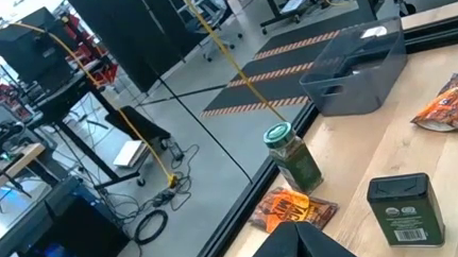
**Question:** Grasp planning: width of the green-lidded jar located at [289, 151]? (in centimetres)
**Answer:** 4.9

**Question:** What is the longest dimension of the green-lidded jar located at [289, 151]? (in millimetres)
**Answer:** 115

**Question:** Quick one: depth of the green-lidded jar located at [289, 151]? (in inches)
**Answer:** 19.1

